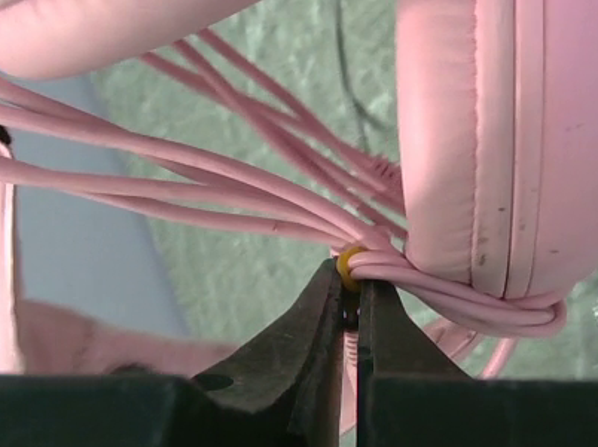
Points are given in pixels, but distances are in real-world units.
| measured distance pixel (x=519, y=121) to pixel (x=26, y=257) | 71 centimeters |
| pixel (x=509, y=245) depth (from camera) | 11 centimeters |
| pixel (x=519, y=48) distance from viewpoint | 9 centimeters |
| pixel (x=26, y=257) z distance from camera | 71 centimeters |
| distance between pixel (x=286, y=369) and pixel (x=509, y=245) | 5 centimeters |
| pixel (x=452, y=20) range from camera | 9 centimeters |
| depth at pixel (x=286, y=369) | 8 centimeters |
